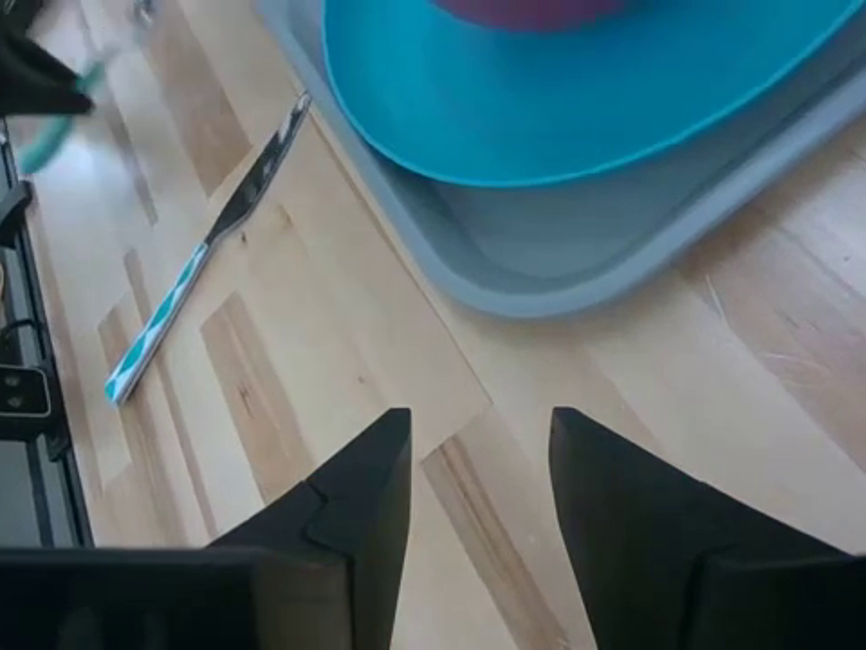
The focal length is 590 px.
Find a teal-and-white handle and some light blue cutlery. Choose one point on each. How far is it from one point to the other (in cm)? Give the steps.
Teal-and-white handle: pixel (130, 367), depth ≈ 37.6 cm
Light blue cutlery: pixel (248, 195), depth ≈ 36.0 cm
Difference across the image ≈ 13.4 cm
Depth difference = 37.6 - 36.0 = 1.6 cm
Distance = sqrt(difference across the image^2 + depth difference^2) = sqrt(13.4^2 + 1.6^2) = 13.5 cm
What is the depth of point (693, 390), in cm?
20.8
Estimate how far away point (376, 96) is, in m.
0.285
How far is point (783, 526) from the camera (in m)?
0.063
